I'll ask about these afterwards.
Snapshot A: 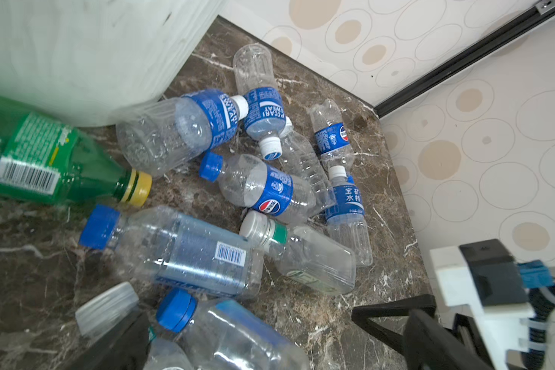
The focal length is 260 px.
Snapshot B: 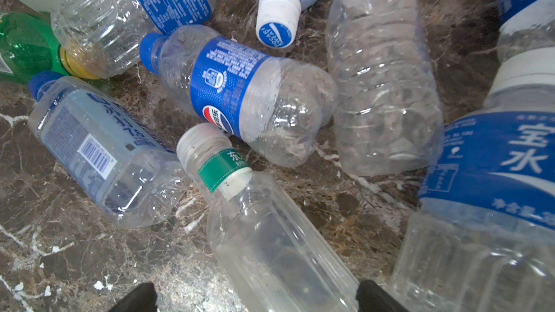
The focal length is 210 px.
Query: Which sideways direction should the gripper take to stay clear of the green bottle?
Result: right
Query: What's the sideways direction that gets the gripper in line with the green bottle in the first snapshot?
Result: left
